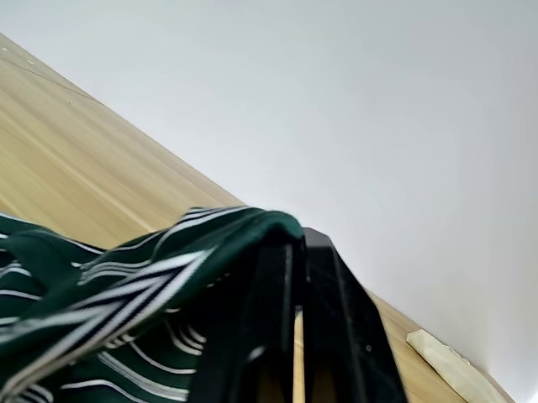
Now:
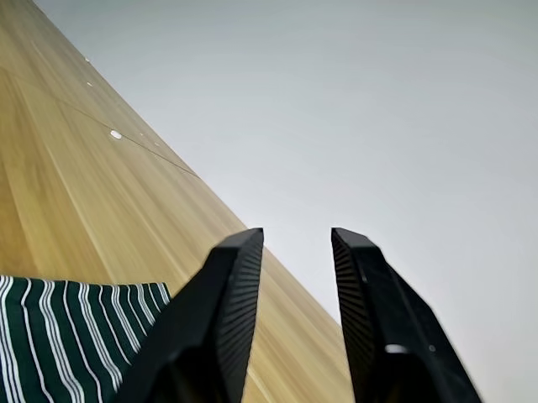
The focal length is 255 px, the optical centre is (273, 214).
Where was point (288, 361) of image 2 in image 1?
hidden
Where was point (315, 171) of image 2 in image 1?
[253, 68]
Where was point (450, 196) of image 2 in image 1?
[392, 81]
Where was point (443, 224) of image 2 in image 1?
[386, 113]
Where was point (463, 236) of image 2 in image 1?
[405, 122]
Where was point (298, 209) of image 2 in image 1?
[240, 117]
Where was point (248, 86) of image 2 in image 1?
out of view
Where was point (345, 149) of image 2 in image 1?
[283, 36]
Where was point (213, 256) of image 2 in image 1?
on the gripper
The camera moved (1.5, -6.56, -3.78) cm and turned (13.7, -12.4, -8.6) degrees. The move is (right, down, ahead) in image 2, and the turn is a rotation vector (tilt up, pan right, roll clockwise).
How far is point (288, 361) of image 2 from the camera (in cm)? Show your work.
Match in image 1: hidden, so can't triangulate
Estimated depth ≈ 42.0 cm
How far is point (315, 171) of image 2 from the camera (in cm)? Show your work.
Match in image 1: (253, 68)
Lens distortion: small
Without the rotation = (253, 68) rotated by (-13.7, 12.4, 8.6) degrees = (324, 142)
Disparity in y = 142 - 171 = -29 px
Pixels from centre = 142 - 214 = -72 px
Depth = (focal length × move down - pixels from centre × move ahead) / disparity = (255 × (-6.56) - (-72) × (-3.78)) / (-29) = (-1672.8 - 272.16) / (-29) = -1944.96 / (-29) = 67.1 cm
